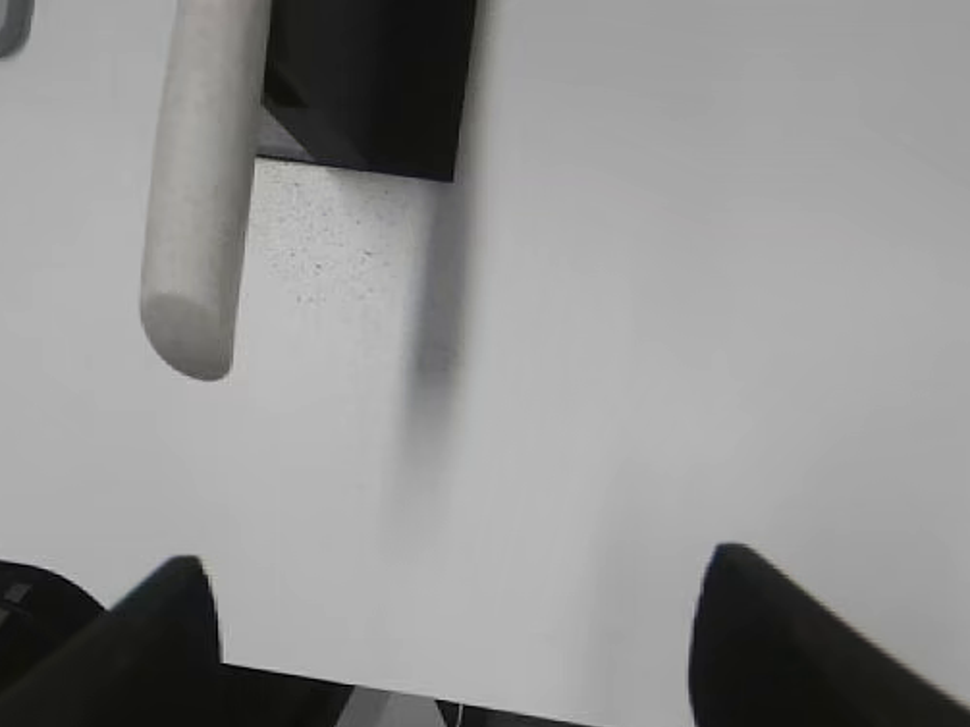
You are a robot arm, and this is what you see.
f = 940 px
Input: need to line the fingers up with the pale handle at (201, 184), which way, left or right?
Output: left
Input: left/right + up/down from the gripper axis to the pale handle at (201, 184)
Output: 0.051 m left / 0.038 m up
